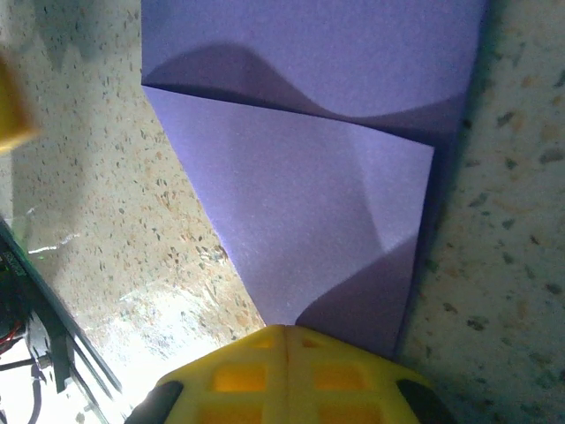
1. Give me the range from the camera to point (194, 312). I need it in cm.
Around 12.4 cm
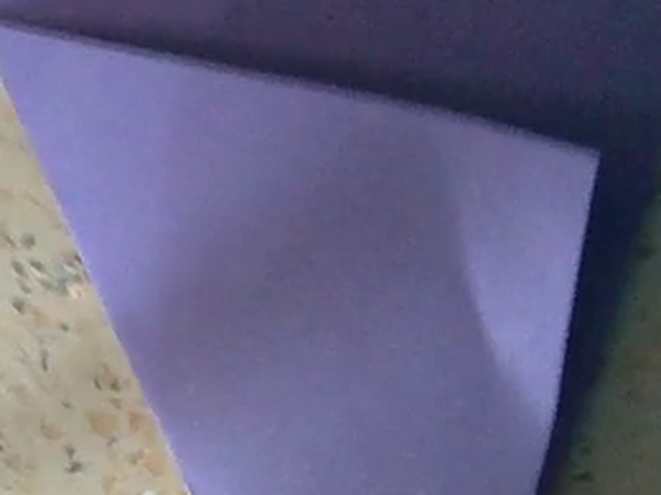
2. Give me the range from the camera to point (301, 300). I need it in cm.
Around 11.8 cm
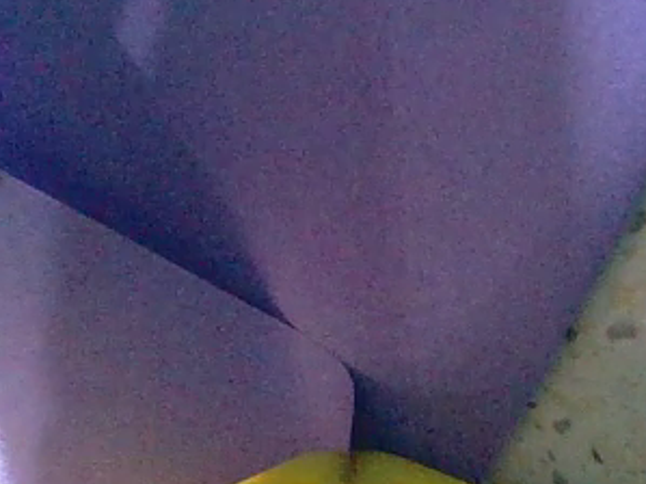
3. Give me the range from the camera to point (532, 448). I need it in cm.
Around 8.7 cm
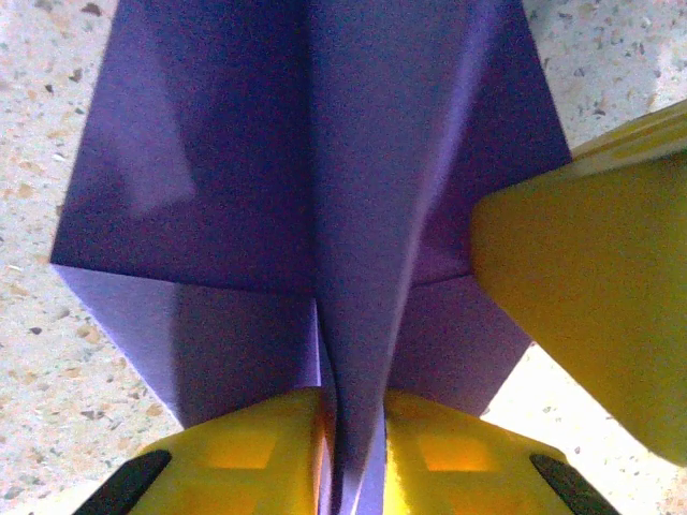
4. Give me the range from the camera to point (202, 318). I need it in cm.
Around 8.6 cm
